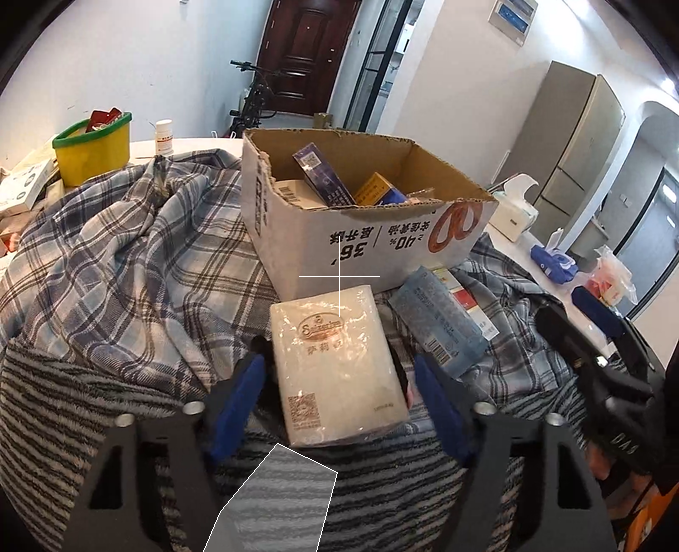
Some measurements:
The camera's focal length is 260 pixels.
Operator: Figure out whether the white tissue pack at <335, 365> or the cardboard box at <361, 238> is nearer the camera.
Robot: white tissue pack
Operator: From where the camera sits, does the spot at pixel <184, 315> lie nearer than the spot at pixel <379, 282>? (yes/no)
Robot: Yes.
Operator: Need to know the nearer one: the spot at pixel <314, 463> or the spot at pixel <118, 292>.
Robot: spot at pixel <314, 463>
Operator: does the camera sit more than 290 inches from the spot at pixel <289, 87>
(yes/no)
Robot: No.
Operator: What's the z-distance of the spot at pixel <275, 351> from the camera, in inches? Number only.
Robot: 4.8
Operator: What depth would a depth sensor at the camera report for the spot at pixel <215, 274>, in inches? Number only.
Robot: 7.8
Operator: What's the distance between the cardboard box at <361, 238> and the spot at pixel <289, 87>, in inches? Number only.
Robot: 161.5
